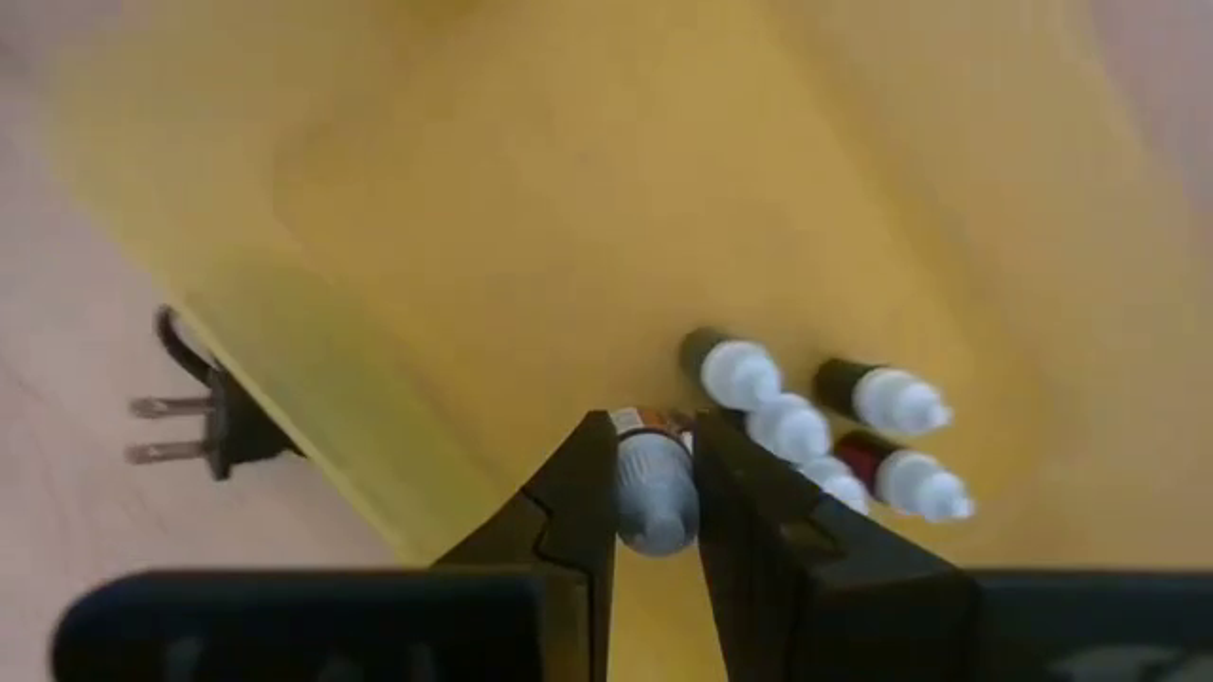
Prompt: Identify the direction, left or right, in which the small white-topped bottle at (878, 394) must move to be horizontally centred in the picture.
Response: left

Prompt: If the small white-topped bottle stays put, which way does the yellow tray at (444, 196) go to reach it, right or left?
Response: right

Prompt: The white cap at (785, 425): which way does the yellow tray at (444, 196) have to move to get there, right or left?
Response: right

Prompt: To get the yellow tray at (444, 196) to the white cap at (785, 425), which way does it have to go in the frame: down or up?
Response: down

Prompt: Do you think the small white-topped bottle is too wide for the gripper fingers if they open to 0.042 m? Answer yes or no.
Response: no

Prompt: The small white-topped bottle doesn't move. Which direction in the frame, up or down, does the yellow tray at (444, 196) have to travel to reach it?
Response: down

